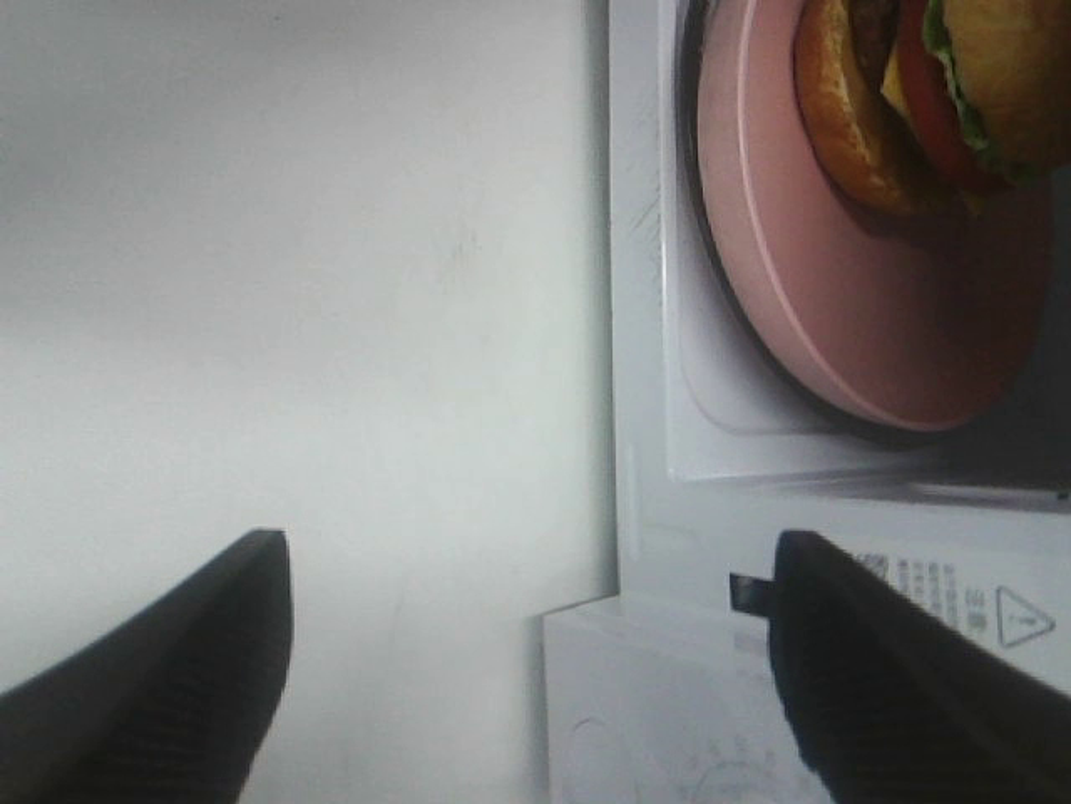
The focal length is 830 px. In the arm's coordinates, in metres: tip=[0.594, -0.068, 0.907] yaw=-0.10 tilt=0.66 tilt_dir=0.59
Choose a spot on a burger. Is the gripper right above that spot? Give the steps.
Burger: pixel (937, 86)
Going straight down, the gripper lands at: (258, 487)
Gap right in the image ~ 0.184 m
Gap up in the image ~ 0.128 m
Image right, in the arm's axes = (cos(yaw), sin(yaw)) = (cos(-0.10), sin(-0.10)) = (0.995, -0.100)
Image up, in the arm's axes = (-sin(yaw), cos(yaw)) = (0.100, 0.995)
Move = gap right * image right + gap up * image up = 0.184 * (0.995, -0.100) + 0.128 * (0.100, 0.995) = (0.196, 0.109) m
Goal = tip + move = (0.594, -0.068) + (0.196, 0.109) = (0.790, 0.041) m
Length of the move = sqrt(0.196**2 + 0.109**2) = 0.224 m
Lined up (within 0.02 m)? 0.224 >= 0.02, so no
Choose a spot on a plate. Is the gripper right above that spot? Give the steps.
Plate: pixel (837, 285)
Going straight down, the gripper lands at: (258, 487)
Gap right in the image ~ 0.203 m
Gap up in the image ~ 0.072 m
Image right, in the arm's axes = (cos(yaw), sin(yaw)) = (cos(-0.10), sin(-0.10)) = (0.995, -0.100)
Image up, in the arm's axes = (-sin(yaw), cos(yaw)) = (0.100, 0.995)
Move = gap right * image right + gap up * image up = 0.203 * (0.995, -0.100) + 0.072 * (0.100, 0.995) = (0.209, 0.051) m
Goal = tip + move = (0.594, -0.068) + (0.209, 0.051) = (0.803, -0.017) m
Length of the move = sqrt(0.209**2 + 0.051**2) = 0.215 m
Lined up (within 0.02 m)? 0.215 >= 0.02, so no
